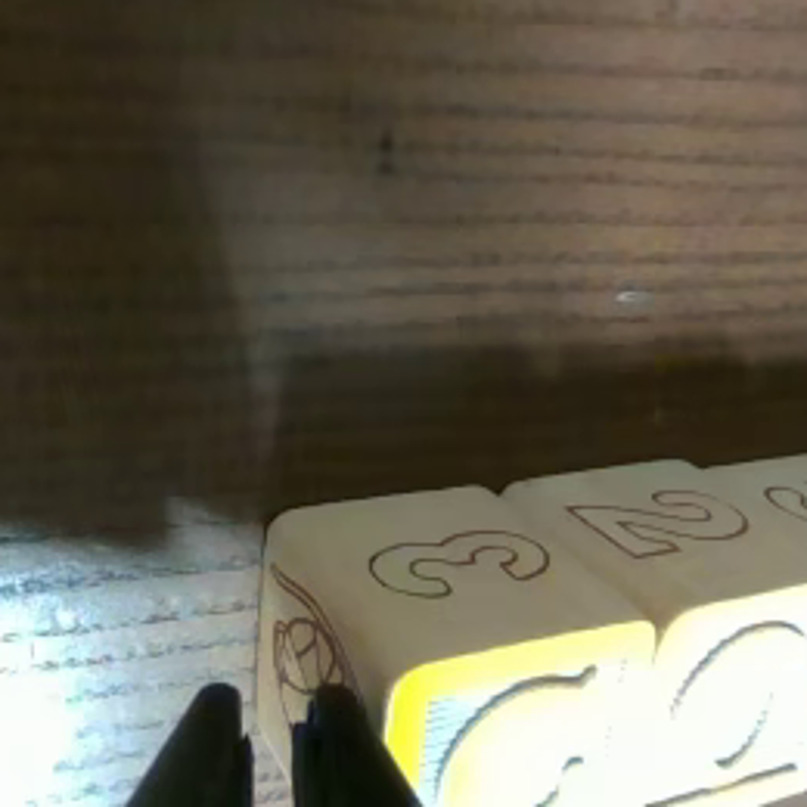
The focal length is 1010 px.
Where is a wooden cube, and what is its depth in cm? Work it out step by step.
Location: (426, 606)
Endpoints: (264, 555), (625, 774)
Size in the image = sqrt((625 - 264)^2 + (774 - 555)^2) = 422 px
Real size: about 4.3 cm
Distance = focal length * real size / size in the image = 1010 * 4.3 / 422 = 10.3 cm
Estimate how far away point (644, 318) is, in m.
0.122
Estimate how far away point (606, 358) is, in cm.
12.2
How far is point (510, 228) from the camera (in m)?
0.111
